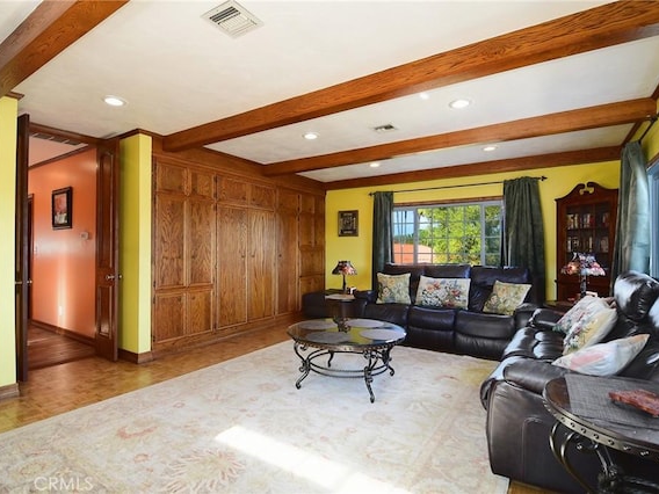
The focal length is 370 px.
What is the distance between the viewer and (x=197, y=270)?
4.60m

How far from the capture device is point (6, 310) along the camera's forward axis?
9.85 feet

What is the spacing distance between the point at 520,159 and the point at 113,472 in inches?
215

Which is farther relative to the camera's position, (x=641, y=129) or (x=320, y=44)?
(x=641, y=129)

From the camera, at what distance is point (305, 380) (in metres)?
3.35

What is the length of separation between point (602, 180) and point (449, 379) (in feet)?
11.0

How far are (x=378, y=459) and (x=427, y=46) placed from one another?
97.4 inches

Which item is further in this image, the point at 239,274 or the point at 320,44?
the point at 239,274

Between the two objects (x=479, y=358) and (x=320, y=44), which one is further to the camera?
(x=479, y=358)

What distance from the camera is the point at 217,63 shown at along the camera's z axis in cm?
248

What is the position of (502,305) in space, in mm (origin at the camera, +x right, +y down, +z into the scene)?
(2034, 689, 4456)

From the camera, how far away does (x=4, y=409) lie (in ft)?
8.94

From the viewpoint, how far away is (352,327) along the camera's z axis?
352cm

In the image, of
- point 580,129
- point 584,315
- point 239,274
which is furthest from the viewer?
point 239,274

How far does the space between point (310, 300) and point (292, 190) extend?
6.10 ft

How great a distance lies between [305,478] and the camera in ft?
6.38

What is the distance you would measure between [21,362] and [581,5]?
476 cm

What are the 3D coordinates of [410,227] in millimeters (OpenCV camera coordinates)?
(1340, -319, 6286)

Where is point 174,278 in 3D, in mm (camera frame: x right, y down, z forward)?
(-1808, 372, 4322)

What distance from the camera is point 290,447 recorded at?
2.24 metres

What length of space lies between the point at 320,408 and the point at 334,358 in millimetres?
1246

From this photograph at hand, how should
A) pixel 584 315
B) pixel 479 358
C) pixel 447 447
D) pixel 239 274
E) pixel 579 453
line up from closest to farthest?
pixel 579 453 < pixel 447 447 < pixel 584 315 < pixel 479 358 < pixel 239 274

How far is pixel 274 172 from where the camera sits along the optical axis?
18.0 ft
